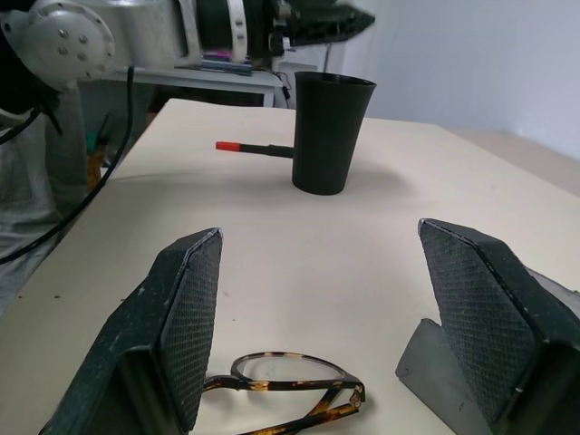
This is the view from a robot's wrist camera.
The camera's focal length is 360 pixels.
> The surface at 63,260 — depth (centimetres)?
Roughly 24.4 centimetres.
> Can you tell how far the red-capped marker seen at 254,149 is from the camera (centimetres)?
Approximately 48.8 centimetres.
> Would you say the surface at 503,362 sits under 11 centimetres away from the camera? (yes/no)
yes
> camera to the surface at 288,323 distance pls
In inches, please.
The camera is 8.4 inches from the surface at 288,323.
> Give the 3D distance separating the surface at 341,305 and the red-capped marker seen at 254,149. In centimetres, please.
approx 30.7 centimetres
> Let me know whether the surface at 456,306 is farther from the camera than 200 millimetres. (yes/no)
no
